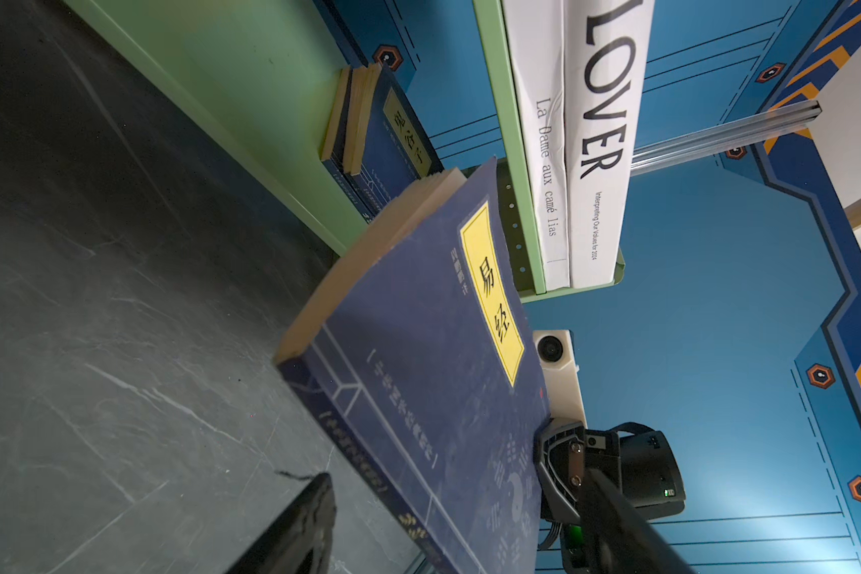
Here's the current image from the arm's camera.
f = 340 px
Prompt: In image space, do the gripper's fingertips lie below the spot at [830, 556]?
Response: no

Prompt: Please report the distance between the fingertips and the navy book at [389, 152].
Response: 291 millimetres

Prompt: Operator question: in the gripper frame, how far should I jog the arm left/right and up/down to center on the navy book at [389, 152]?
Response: left 61 millimetres, up 58 millimetres

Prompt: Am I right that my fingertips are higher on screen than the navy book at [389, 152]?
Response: no

